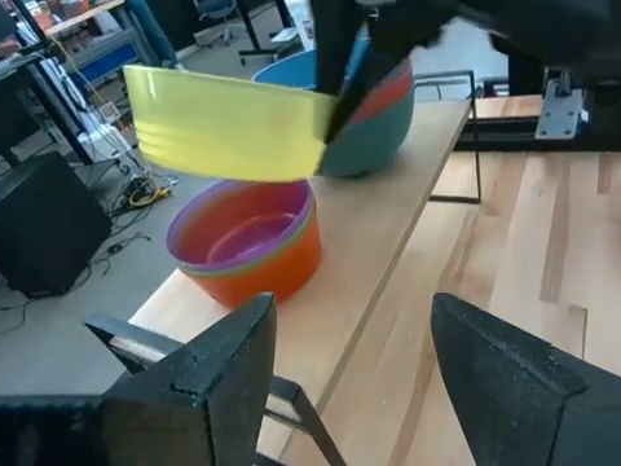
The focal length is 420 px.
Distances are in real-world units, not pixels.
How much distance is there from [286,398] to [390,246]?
0.509ft

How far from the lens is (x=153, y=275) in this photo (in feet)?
7.175

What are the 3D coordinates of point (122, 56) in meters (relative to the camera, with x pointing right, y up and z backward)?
(-2.064, 1.937, -4.615)

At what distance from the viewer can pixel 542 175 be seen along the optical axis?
0.568 metres

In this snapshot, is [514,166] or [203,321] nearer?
[203,321]

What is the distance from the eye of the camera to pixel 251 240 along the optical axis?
0.370 meters

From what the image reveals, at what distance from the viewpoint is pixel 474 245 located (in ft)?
1.669

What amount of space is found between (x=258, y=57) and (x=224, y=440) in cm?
510.9

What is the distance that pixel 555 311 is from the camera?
408mm

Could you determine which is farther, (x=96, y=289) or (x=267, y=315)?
(x=96, y=289)

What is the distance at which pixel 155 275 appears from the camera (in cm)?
218.3

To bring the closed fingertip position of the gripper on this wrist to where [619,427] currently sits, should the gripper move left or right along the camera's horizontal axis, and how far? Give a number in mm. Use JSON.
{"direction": "right", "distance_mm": 24}

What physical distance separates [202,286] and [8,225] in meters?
2.220

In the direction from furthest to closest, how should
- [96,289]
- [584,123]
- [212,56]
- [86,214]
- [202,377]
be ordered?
[212,56], [86,214], [96,289], [584,123], [202,377]

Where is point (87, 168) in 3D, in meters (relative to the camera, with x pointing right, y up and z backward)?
(-1.823, 0.523, -3.439)

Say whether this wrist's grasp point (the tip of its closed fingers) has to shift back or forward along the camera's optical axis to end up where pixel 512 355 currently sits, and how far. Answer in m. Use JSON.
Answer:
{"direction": "back", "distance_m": 0.039}

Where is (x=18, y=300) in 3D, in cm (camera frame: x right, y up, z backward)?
(-166.9, -38.9, -239.8)

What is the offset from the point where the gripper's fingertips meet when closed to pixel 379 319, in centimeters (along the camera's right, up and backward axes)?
(6.6, -7.6, -35.8)

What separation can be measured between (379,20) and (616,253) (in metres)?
0.405

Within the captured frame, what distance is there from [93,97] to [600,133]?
3.741 metres

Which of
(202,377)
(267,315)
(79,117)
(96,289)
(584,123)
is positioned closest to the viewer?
(202,377)

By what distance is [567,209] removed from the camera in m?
0.507

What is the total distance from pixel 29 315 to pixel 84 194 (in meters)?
0.740

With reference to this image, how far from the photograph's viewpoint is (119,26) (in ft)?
15.129

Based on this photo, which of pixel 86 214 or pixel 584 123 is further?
pixel 86 214

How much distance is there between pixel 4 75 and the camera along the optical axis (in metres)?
2.856

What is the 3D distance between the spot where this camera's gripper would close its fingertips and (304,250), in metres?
0.198
